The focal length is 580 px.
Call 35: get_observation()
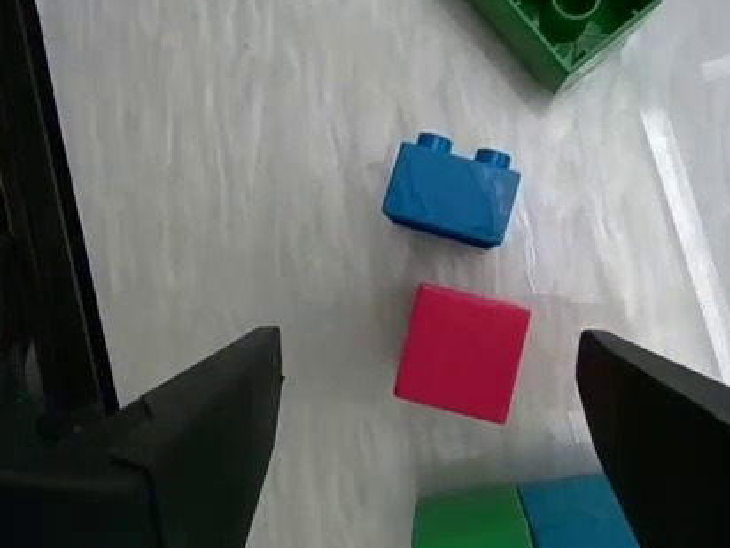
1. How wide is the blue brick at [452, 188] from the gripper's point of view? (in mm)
21
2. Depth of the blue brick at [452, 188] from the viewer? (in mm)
143
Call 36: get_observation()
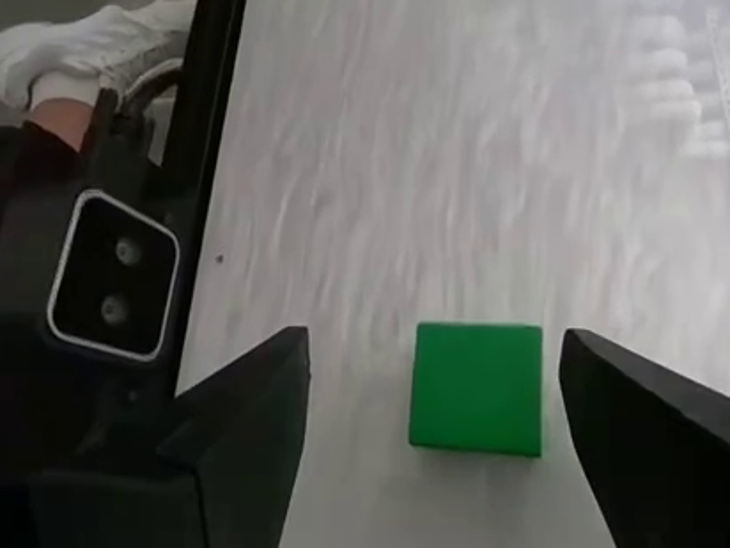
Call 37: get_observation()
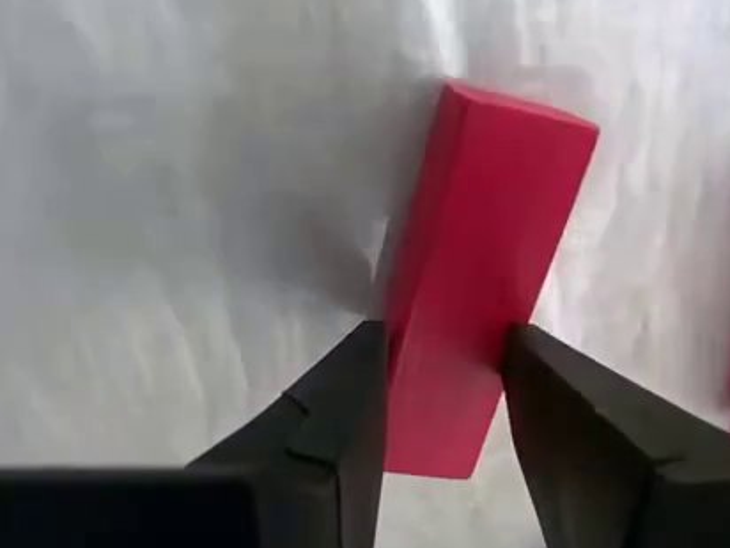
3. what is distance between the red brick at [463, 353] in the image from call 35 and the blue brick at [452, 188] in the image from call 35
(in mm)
41
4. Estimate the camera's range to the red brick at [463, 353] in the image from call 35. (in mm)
145
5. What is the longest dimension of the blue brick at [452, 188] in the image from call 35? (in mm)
31
